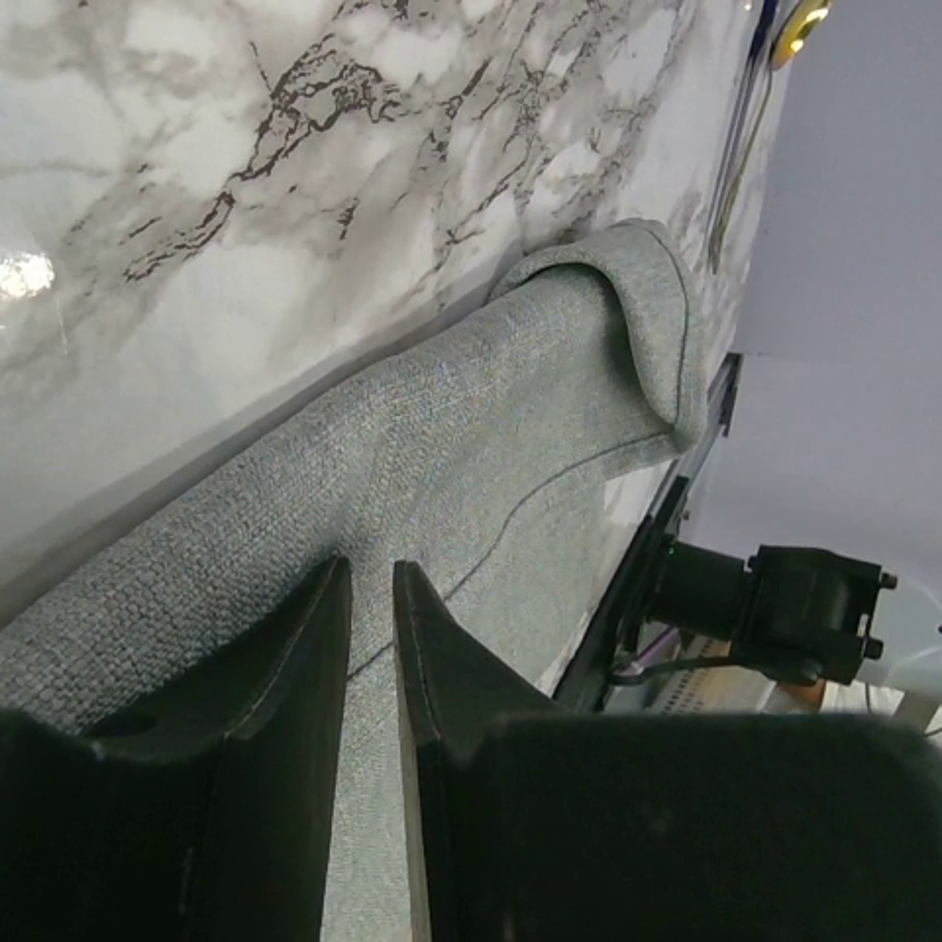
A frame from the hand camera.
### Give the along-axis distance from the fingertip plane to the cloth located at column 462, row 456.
34 millimeters

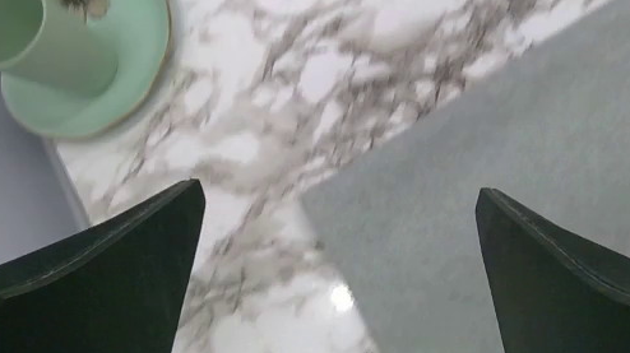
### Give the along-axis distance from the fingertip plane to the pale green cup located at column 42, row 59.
237 millimeters

